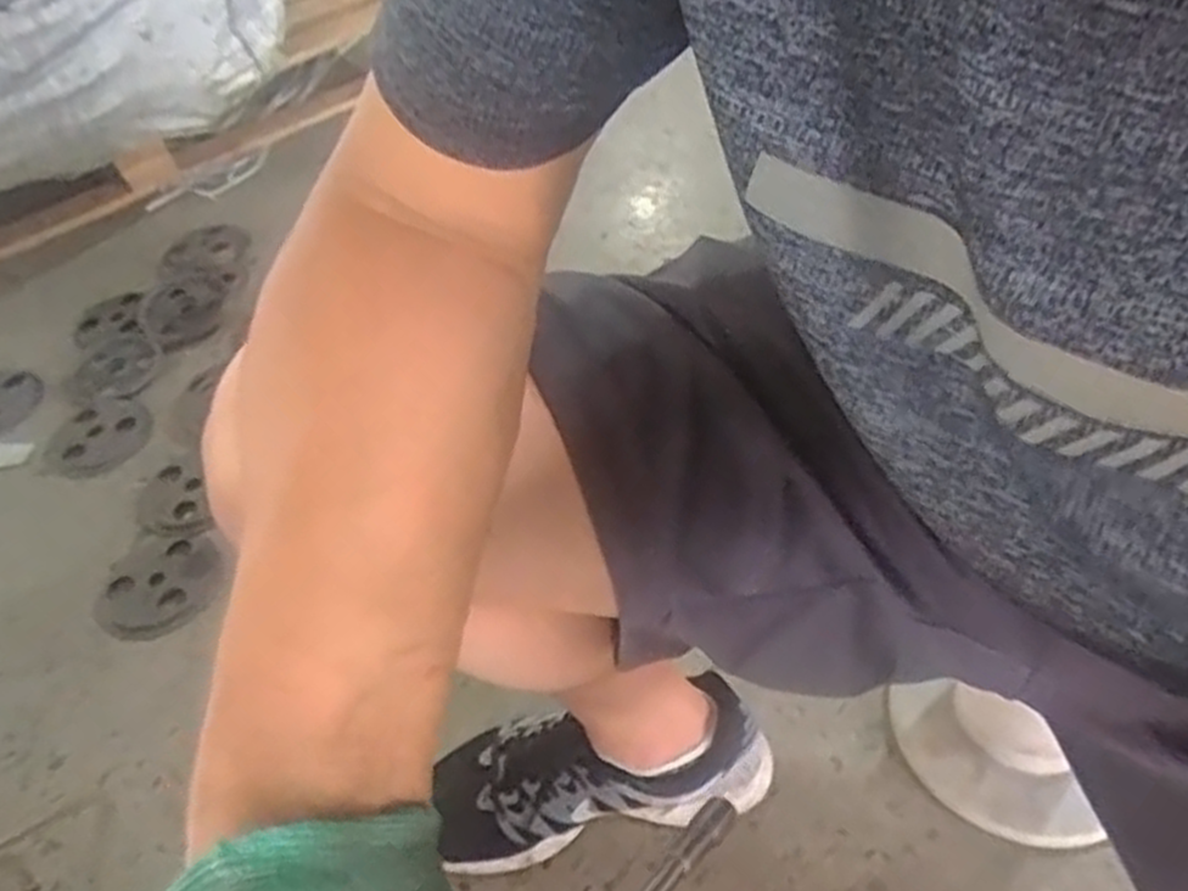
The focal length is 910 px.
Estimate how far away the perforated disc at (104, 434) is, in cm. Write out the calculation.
Edges: (45, 471), (144, 405)
Real size: about 15.0 cm
Size in pixels = sqrt((144 - 45)^2 + (471 - 405)^2) = 119 px
Distance from the camera = focal length * real size / size in pixels = 910 * 15.0 / 119 = 114.7 cm
